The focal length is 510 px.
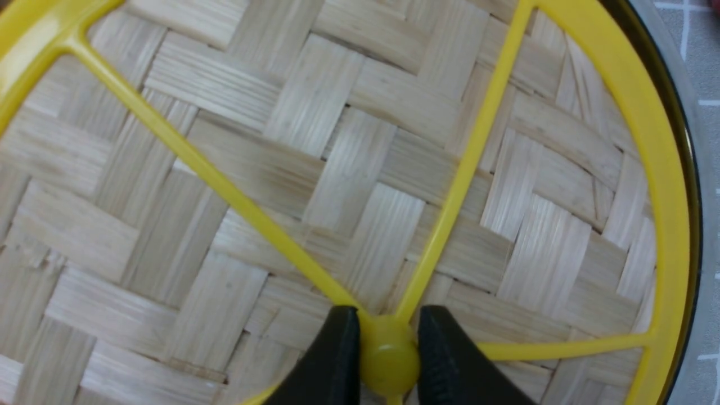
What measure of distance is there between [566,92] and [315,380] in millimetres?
87

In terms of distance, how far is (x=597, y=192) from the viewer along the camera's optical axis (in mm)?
122

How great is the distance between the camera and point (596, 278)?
126 millimetres

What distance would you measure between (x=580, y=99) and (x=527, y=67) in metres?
0.02

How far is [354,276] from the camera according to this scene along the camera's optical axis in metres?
0.11

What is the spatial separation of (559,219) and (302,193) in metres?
0.06

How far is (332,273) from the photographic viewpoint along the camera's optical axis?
0.11 m

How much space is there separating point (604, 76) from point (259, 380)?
107 mm

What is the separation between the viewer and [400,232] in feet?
0.35

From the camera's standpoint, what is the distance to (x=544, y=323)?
0.398 ft

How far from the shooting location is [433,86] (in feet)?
0.36

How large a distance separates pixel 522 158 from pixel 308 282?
55mm

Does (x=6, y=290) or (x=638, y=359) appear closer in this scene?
(x=6, y=290)

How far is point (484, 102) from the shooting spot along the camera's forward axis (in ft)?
0.37

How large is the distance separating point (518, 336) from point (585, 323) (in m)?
0.02

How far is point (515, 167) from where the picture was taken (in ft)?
0.38

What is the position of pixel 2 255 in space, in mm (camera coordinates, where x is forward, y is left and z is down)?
(100, 72, 9)

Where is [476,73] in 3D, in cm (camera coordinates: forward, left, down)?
(11.3, -2.3, -3.1)

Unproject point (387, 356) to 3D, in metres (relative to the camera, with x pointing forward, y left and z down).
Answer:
(0.100, -0.003, 0.028)
